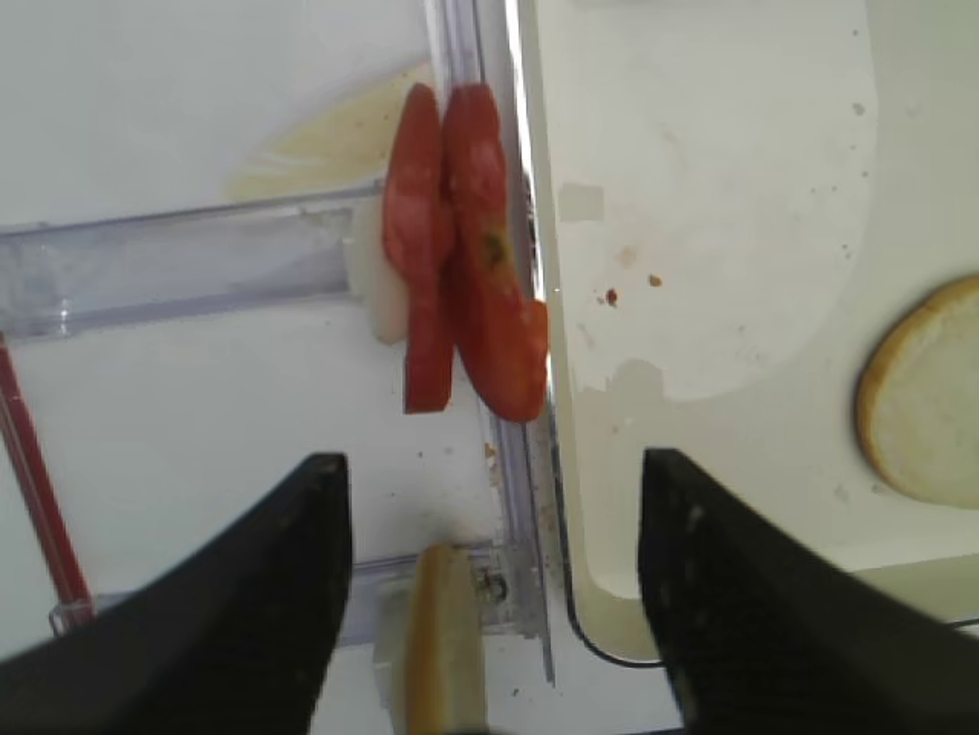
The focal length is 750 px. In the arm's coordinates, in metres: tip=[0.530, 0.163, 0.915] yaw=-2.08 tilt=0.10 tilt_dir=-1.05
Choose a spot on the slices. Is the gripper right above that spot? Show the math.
Slices: at (461, 253)
Going straight down, the gripper lands at: (476, 347)
Gap right in the picture: about -0.003 m
Gap up in the picture: about 0.024 m
Picture right, in the arm's axes = (cos(yaw), sin(yaw)) = (cos(-2.08), sin(-2.08)) = (-0.487, -0.873)
Picture up, in the arm's axes = (-sin(yaw), cos(yaw)) = (0.873, -0.487)
Move = gap right * picture right + gap up * picture up = -0.003 * (-0.487, -0.873) + 0.024 * (0.873, -0.487) = (0.022, -0.009) m
Goal = tip + move = (0.530, 0.163) + (0.022, -0.009) = (0.552, 0.154) m
Length of the move = sqrt(0.022^2 + (-0.009)^2) = 0.024 m
Lined up (within 0.02 m)? 0.024 >= 0.02, so no
